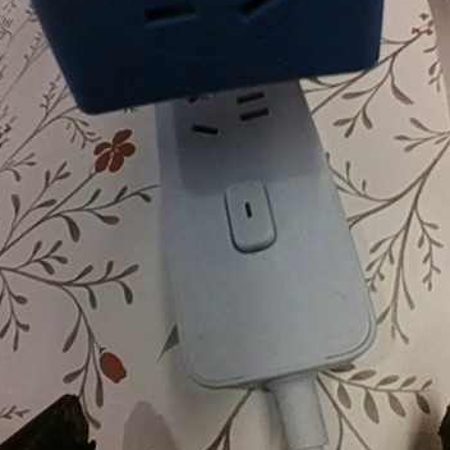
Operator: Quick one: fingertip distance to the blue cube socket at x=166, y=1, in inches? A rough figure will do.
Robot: 4
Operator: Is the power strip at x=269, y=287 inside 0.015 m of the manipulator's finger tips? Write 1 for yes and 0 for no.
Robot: 0
